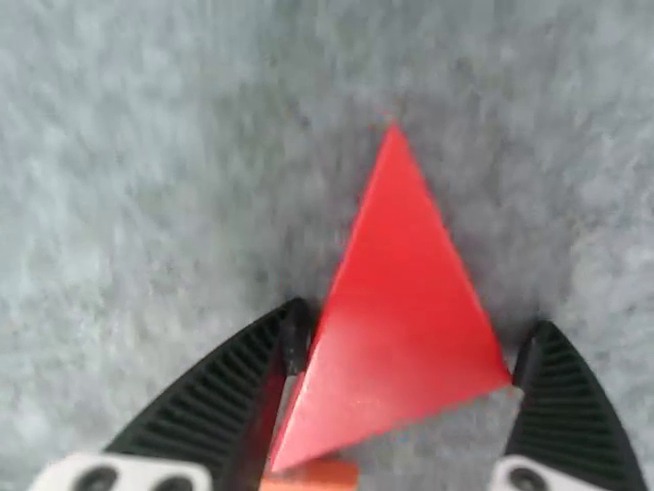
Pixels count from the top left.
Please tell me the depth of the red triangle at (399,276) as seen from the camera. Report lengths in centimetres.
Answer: 10.2
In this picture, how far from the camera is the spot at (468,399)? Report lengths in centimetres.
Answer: 11.1
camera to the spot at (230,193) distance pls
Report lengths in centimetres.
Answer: 10.2
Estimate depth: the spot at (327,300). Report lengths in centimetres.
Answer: 10.7
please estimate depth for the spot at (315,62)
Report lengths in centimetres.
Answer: 9.1
